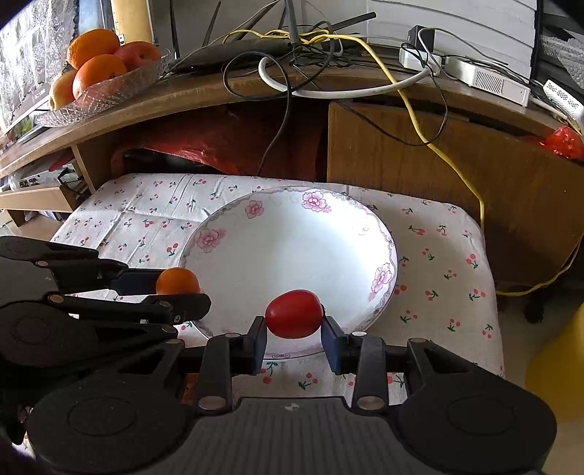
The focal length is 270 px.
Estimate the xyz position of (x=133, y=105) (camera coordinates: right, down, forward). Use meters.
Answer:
(-0.197, -0.185, 0.250)

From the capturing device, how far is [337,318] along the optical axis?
201mm

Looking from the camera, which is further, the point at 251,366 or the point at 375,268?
the point at 375,268

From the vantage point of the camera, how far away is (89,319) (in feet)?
0.305

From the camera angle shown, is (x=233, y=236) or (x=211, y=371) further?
(x=233, y=236)

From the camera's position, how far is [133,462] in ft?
0.101

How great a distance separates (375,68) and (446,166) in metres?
0.150

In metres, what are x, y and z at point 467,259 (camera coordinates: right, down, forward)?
(0.174, 0.002, 0.233)

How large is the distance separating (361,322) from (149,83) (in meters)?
0.401

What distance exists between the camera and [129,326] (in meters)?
0.097

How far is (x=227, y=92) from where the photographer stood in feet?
0.793

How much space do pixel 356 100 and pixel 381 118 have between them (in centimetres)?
3.2

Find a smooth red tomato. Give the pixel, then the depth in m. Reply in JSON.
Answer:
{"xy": [294, 319], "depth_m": 0.142}

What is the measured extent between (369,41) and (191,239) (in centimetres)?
52.1

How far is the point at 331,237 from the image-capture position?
0.855 feet

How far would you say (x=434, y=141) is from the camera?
9.55 inches

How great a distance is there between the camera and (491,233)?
0.298 m

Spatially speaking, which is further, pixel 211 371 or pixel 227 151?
pixel 227 151
